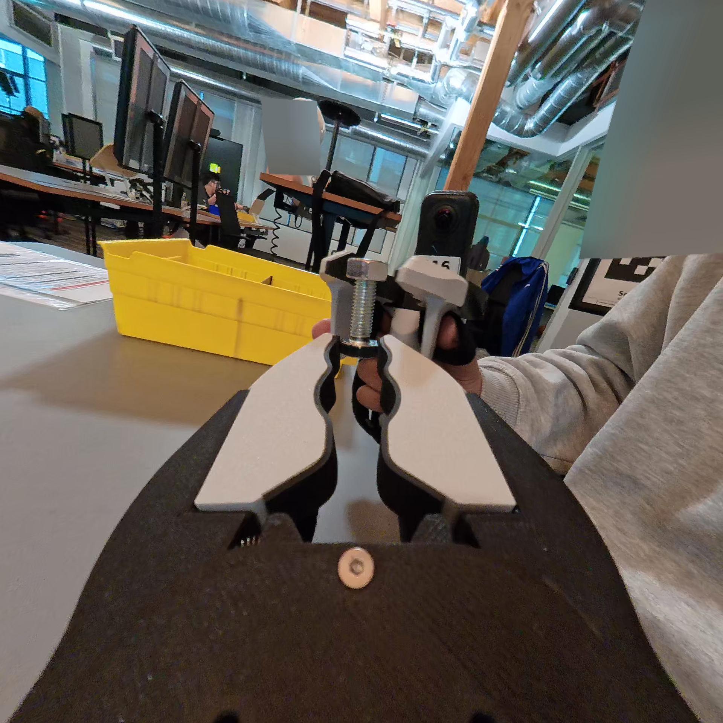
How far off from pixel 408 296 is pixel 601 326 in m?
0.25

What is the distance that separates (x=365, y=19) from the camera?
3.48 meters

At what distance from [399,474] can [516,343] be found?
2299mm

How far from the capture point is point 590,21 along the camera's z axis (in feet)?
6.00

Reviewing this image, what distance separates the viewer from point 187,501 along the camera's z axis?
0.210ft

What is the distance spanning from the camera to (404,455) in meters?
0.07

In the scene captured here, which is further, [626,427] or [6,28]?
[6,28]

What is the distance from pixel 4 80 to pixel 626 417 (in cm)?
816.4

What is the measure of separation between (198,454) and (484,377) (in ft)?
0.88

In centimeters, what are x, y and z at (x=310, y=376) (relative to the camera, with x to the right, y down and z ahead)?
(-1.7, 0.5, 10.1)

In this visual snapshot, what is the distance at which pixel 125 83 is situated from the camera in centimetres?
76.6

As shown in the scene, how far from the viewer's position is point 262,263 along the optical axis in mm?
516

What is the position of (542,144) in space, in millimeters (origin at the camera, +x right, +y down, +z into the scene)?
(2111, -2534, 3546)

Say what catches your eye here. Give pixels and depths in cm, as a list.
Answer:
- yellow bin (215, 297): 33.9 cm
- nut (358, 347): 13.1 cm
- printed sheet (39, 273): 46.3 cm
- silver hex bolt (363, 301): 12.6 cm
- grey table (98, 391): 26.0 cm
- grey sleeve (567, 391): 30.8 cm

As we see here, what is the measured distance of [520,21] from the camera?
2.14m

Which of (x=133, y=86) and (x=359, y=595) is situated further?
(x=133, y=86)

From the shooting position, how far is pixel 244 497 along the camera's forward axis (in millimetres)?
65
